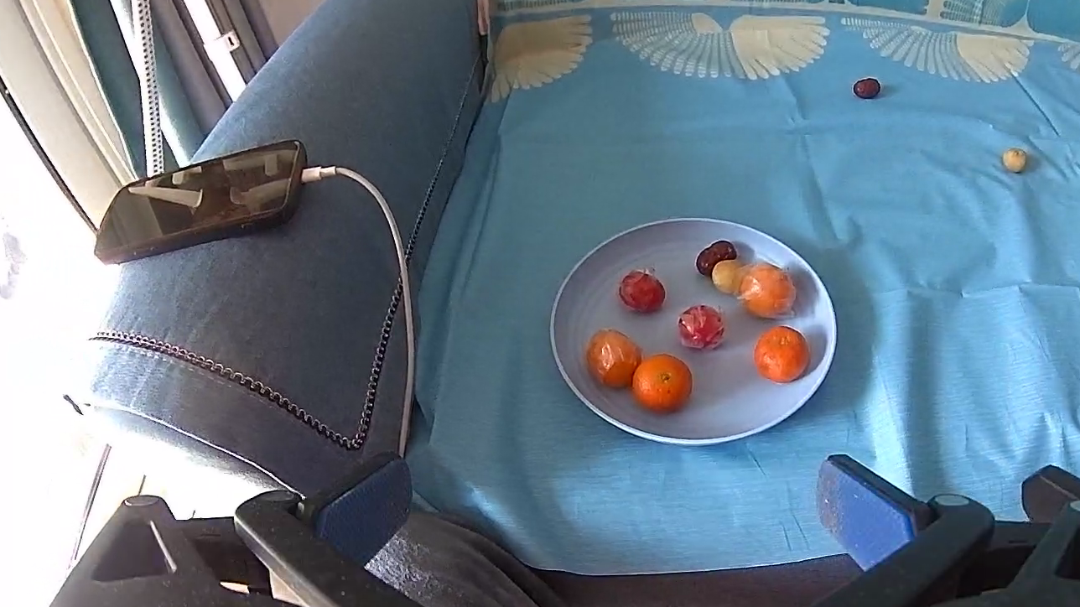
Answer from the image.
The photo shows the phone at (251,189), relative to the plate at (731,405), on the left.
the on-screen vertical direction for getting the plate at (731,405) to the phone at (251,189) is up
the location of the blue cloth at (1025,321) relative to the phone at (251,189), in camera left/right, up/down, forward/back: 55.2 centimetres right, 8.6 centimetres down and 7.3 centimetres forward
